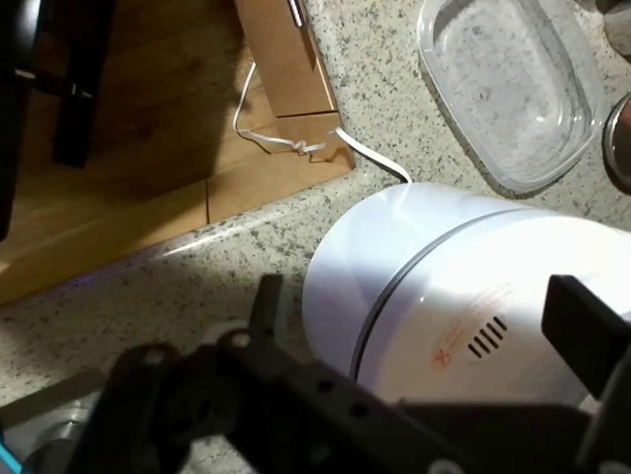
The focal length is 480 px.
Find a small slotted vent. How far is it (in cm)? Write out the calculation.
Location: (487, 341)
Endpoints: (469, 359), (505, 323)
Size in the image = √((505 − 469)² + (359 − 323)²) = 51 px
Physical size ≈ 3.2 cm
Depth = focal length × physical size ÷ size in the image = 480 × 3.2 ÷ 51 = 30.1 cm
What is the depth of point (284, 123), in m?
1.147
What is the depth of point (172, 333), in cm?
51.7
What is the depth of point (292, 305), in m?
0.544
